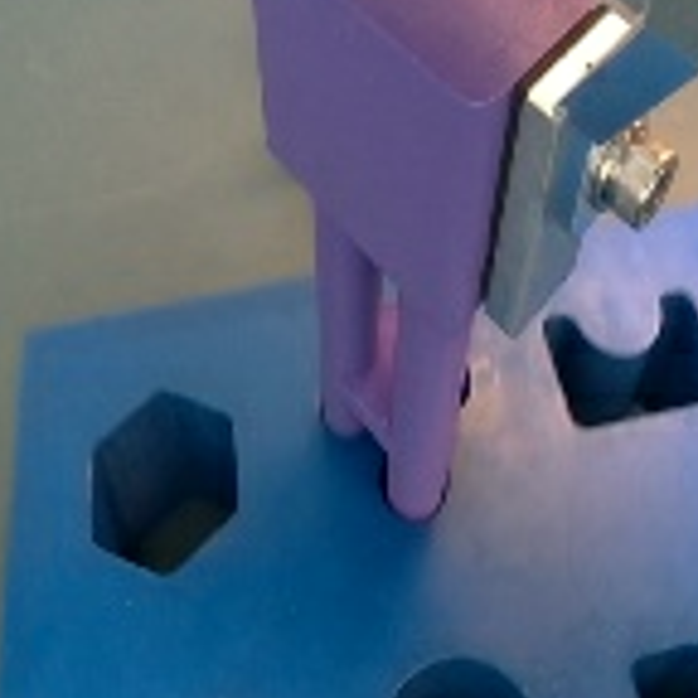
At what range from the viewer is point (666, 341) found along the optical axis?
25.1 cm

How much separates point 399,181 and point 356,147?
0.035 feet

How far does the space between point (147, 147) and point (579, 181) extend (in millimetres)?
260

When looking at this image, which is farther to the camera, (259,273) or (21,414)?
(259,273)

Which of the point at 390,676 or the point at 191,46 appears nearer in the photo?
the point at 390,676

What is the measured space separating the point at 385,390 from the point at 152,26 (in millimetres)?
244

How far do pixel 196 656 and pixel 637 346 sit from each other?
0.144 m

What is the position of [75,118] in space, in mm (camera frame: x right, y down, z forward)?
(-126, -80, 348)

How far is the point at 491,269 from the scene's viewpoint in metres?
0.138

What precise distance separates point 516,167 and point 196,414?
0.432 ft

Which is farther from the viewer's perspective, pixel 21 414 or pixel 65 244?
pixel 65 244

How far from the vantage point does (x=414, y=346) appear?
0.166 m

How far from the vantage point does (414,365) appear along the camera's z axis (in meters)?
0.169

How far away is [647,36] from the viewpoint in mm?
96

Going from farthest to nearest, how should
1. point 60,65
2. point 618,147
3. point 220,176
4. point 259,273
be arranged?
1. point 60,65
2. point 220,176
3. point 259,273
4. point 618,147

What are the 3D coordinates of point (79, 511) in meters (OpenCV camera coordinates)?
(-0.072, 0.033, 0.205)

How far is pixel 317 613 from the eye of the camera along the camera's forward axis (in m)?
0.192

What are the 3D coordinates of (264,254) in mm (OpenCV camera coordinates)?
(-35, -29, 312)

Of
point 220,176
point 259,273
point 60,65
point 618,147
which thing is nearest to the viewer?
point 618,147

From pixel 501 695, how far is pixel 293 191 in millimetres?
190

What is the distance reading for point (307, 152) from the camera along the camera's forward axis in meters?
0.151

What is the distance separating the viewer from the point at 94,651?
18.8 centimetres

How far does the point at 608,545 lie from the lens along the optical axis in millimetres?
200
